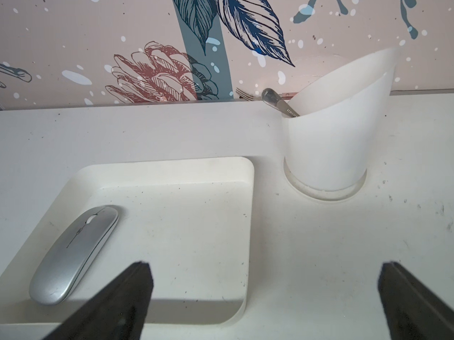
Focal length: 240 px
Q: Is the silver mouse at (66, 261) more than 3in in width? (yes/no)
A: no
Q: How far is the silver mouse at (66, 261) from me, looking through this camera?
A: Maybe 27.9cm.
